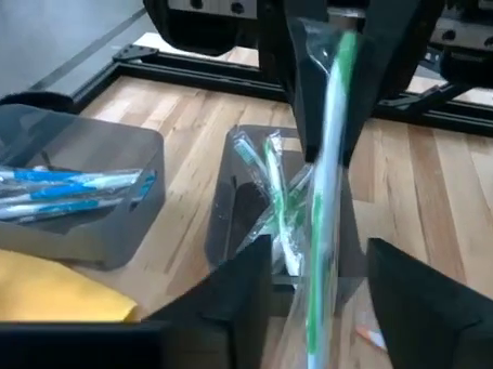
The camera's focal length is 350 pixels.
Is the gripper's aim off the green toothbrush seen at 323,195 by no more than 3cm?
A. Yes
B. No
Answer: A
